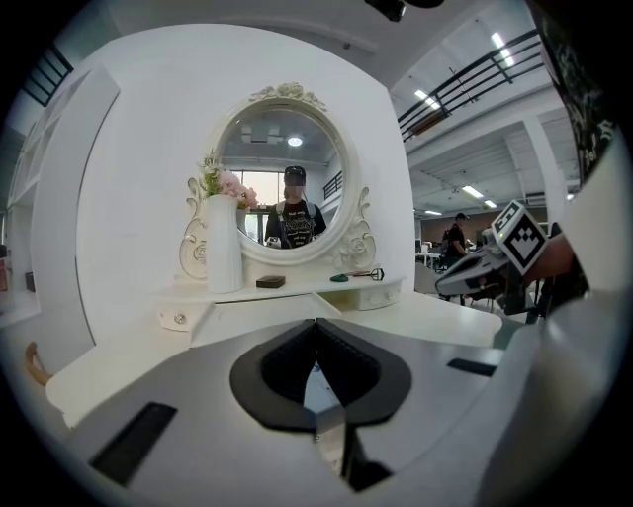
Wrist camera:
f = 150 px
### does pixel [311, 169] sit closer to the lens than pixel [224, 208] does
Nope

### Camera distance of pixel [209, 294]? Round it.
30cm

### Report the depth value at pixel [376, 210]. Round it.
58cm

